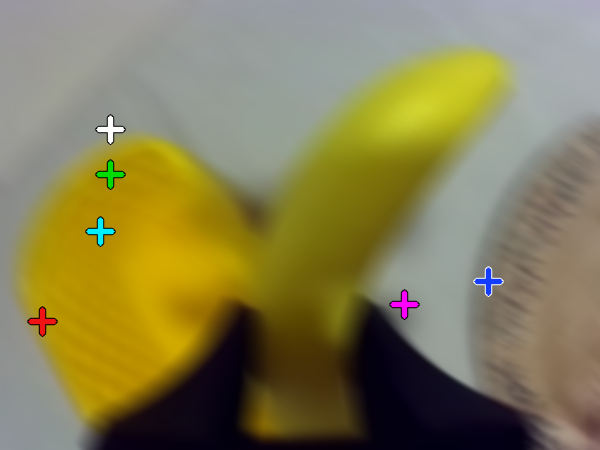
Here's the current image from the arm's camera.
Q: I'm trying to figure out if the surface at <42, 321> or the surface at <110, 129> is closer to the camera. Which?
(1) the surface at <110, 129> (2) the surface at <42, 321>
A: 2
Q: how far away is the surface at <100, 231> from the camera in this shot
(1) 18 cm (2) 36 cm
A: 2
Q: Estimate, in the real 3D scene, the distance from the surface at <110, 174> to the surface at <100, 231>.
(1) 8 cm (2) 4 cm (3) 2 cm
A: 1
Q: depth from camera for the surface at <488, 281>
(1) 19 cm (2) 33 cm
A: 2
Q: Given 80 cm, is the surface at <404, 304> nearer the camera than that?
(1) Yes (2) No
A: 1
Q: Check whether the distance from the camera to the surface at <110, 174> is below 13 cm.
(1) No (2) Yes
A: 1
